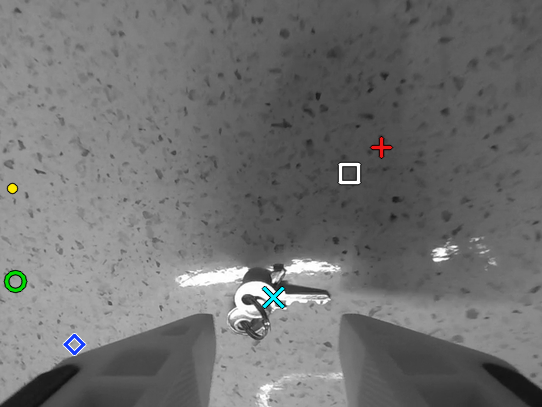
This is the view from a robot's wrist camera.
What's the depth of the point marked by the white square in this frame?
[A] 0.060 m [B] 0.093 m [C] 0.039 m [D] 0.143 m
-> [B]
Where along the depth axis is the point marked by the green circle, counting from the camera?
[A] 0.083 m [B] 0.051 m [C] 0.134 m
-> [C]
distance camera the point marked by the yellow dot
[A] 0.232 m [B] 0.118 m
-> [B]
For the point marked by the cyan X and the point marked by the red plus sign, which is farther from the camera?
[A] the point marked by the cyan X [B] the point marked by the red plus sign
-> [A]
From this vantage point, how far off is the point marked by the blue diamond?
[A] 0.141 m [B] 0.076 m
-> [A]
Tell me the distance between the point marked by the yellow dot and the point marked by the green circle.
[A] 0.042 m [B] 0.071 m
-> [A]
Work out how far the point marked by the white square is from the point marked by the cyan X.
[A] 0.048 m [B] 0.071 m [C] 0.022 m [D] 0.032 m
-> [A]
